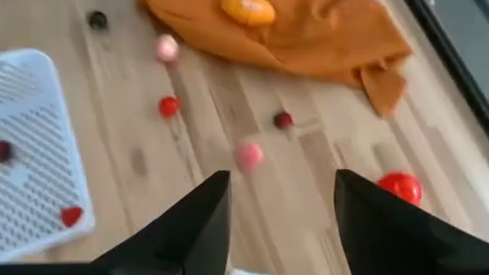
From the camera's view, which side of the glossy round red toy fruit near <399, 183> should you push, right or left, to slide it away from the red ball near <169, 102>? Left
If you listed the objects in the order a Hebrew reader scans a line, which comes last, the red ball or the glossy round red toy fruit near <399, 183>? The red ball
